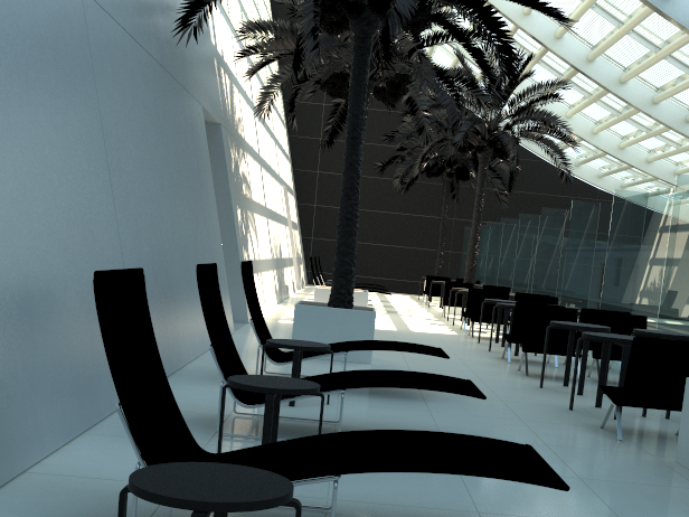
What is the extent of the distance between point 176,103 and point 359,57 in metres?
2.33

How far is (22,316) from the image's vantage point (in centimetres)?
554

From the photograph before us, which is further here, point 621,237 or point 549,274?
point 549,274

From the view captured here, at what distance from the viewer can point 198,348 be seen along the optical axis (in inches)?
437

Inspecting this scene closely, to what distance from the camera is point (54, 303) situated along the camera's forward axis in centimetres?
614

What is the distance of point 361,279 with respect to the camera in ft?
122

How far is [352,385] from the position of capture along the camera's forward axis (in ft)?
21.8

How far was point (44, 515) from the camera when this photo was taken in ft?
14.5

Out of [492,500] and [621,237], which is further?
[621,237]

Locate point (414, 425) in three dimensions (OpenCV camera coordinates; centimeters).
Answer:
(56, 134, 774)

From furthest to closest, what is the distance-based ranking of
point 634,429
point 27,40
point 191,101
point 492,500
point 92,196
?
point 191,101
point 634,429
point 92,196
point 27,40
point 492,500

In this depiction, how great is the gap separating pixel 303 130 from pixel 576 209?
20.8 metres

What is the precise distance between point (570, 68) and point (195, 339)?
62.7 feet

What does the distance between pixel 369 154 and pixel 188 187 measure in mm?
25372

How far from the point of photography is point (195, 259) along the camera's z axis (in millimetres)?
11788

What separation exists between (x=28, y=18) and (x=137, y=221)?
2611 mm

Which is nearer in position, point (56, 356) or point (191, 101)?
point (56, 356)

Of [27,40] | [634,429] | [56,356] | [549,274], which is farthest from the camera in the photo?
[549,274]

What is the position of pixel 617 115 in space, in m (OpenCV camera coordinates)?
(7.59, -3.91, 27.50)

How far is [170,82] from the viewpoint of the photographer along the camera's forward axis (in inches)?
468

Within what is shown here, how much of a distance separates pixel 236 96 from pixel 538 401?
1146 centimetres

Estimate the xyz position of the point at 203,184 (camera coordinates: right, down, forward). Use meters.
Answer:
(-1.89, -0.97, 13.34)

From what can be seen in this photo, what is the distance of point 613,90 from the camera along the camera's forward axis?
80.0 feet
